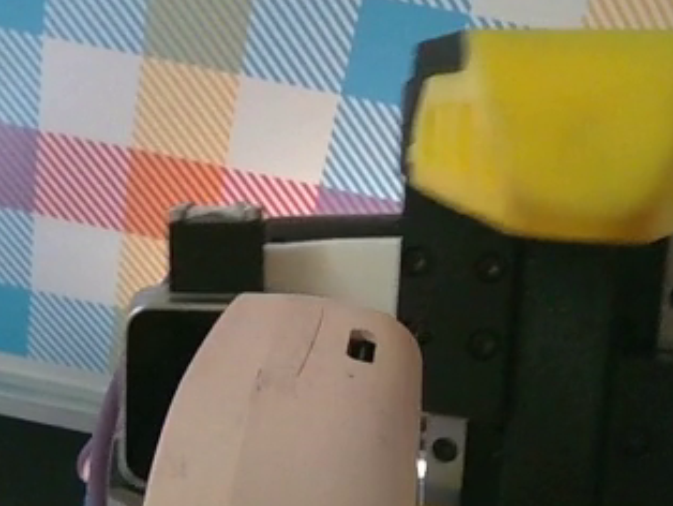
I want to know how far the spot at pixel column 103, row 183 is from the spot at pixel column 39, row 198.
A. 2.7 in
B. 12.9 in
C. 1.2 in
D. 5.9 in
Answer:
A
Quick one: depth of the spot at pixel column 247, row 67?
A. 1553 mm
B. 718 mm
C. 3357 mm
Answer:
B
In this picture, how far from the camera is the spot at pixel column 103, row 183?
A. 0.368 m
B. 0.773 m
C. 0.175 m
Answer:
B
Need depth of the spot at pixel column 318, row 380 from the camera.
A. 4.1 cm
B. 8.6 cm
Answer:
B
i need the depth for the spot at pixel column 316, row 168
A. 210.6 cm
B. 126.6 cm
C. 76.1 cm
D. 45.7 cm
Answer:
C
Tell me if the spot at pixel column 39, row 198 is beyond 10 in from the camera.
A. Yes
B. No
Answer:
A
